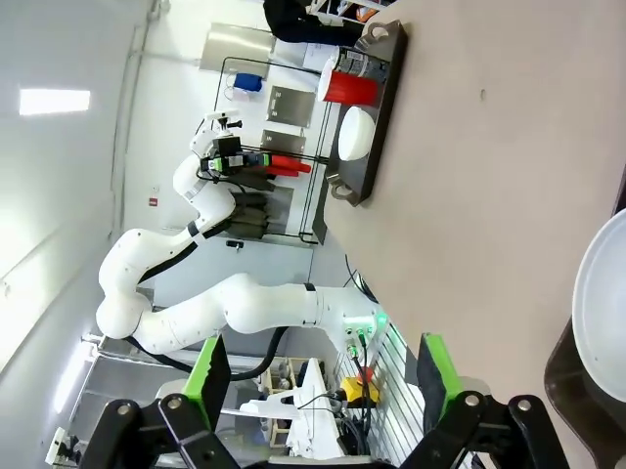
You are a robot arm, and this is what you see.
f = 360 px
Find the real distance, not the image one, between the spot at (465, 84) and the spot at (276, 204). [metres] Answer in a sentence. The real-world distance between the spot at (465, 84) and the spot at (276, 204) is approximately 3.95 meters.
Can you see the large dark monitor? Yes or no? no
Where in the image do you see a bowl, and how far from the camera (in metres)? (602, 313), 0.18 meters
